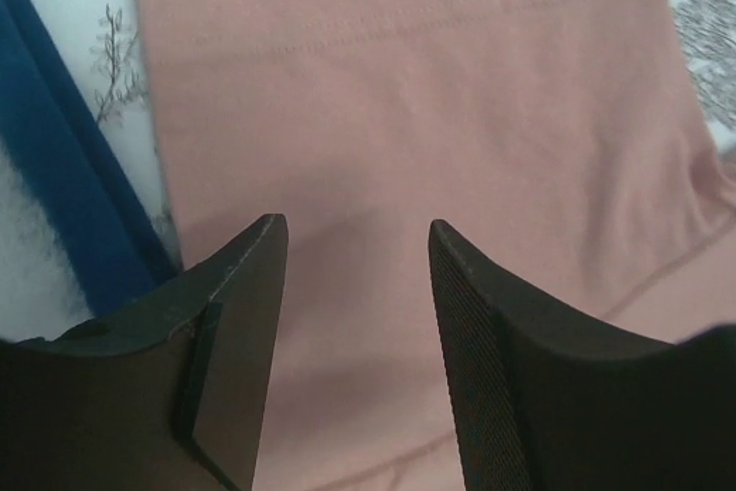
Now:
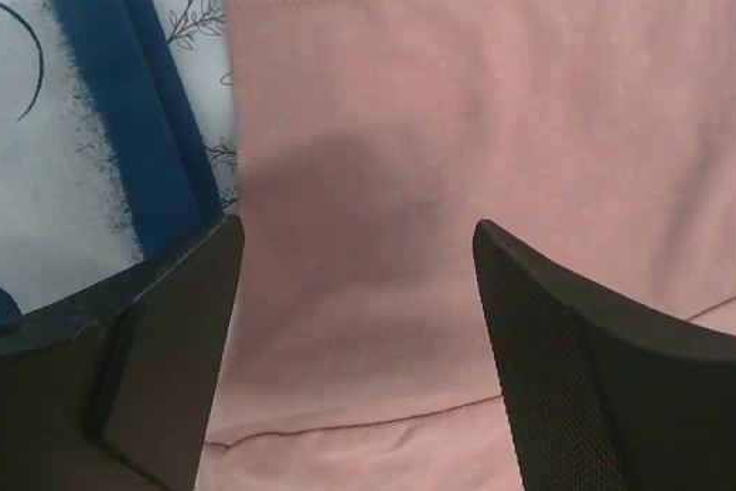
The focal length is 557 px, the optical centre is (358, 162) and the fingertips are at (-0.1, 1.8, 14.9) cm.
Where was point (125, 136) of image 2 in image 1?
[67, 218]
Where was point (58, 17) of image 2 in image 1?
out of view
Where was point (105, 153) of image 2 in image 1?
[49, 238]
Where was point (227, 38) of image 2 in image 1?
[154, 110]
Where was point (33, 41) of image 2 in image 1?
out of view
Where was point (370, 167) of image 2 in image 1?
[308, 210]
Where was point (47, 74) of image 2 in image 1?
out of view
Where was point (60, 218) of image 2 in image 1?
[9, 311]
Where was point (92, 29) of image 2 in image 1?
[21, 118]
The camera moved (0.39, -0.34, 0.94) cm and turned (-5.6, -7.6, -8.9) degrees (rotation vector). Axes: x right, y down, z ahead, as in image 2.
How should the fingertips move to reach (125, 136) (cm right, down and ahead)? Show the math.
Same point in image 1: (67, 218)
Lens distortion: small
With the camera's turn undone = (67, 218) rotated by (5.6, 7.6, 8.9) degrees = (155, 124)
Parallax in x = 155 - 125 = 30 px
Pixels from centre = 155 - 358 = -203 px
Depth = (focal length * move right - pixels from centre * move ahead) / parallax = (557 * 0.39 - (-203) * 0.94) / 30 = (217.23 - (-190.82)) / 30 = 408.05 / 30 = 13.6 cm
Right of the camera = (x - centre x) * depth / focal length = (125 - 358) * 13.6 / 557 = -5.7 cm
Down from the camera = (y - centre y) * depth / focal length = (136 - 162) * 13.6 / 557 = -0.6 cm
From the fingertips = (right, down, depth) - fingertips = (-5.7, -0.6, 13.6) - (-0.1, 1.8, 14.9) = (-5.6, -2.4, -1.3) cm
Between the fingers? no
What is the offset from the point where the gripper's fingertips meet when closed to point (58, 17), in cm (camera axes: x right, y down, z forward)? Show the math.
Same point in image 1: out of view, so can't triangulate
Estimated depth: about 13.7 cm
Right of the camera = (x - centre x) * depth / focal length = (58 - 358) * 13.7 / 557 = -7.4 cm
Down from the camera = (y - centre y) * depth / focal length = (17 - 162) * 13.7 / 557 = -3.6 cm
From the fingertips = (right, down, depth) - fingertips = (-7.4, -3.6, 13.7) - (-0.1, 1.8, 14.9) = (-7.3, -5.4, -1.2) cm
Between the fingers? no
